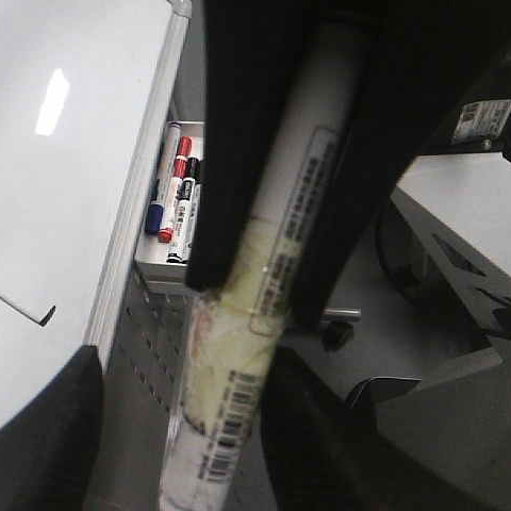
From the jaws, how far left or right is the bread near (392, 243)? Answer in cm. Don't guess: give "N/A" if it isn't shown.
N/A
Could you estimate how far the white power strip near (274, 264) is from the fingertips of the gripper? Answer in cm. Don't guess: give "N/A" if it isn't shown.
N/A
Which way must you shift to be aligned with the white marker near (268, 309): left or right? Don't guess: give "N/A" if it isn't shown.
right
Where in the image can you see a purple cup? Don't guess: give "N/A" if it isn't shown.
N/A
